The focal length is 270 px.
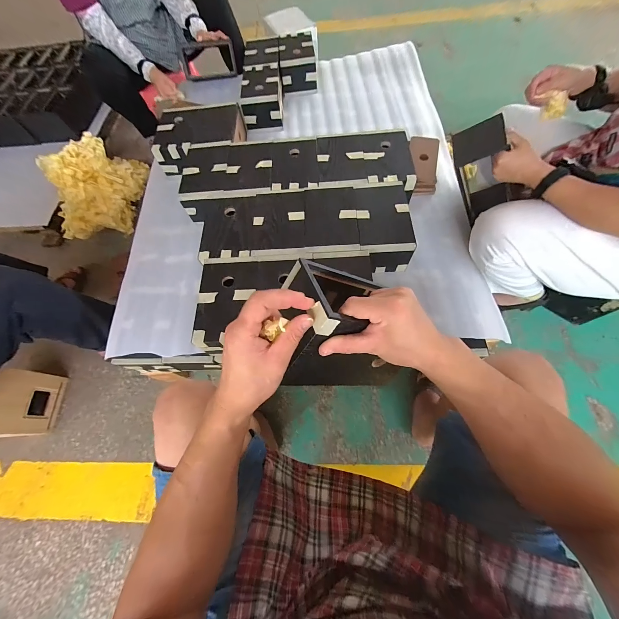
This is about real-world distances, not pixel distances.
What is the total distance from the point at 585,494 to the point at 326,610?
30.8 centimetres

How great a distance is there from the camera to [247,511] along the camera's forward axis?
1.169ft

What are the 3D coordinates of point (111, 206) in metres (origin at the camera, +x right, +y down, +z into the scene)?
(-0.827, -0.430, 1.123)

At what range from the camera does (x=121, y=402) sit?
914 millimetres

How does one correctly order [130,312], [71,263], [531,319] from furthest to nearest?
[71,263], [531,319], [130,312]

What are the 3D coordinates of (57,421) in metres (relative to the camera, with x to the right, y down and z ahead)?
(-0.867, 0.384, 0.923)

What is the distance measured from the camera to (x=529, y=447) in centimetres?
27.6

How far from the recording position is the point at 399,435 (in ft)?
2.705

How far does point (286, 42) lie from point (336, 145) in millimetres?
717

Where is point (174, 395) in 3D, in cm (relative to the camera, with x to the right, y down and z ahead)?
(-19.6, 12.5, 38.9)

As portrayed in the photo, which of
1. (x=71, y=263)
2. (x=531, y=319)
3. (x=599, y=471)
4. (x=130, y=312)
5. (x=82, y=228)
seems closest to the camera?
(x=599, y=471)

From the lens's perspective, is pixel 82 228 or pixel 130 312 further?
pixel 82 228

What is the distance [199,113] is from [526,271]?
3.802 ft

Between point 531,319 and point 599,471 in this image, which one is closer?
point 599,471

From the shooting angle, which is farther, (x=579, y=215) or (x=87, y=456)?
(x=87, y=456)

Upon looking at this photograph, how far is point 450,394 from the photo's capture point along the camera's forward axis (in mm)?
314

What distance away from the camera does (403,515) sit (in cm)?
40.6

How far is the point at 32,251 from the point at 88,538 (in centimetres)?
131.2

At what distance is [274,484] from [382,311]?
31.6cm

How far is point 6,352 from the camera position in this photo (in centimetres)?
65.9

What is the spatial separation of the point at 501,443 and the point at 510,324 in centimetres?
85.7

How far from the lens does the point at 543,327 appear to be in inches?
37.48

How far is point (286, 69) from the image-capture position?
1.080m
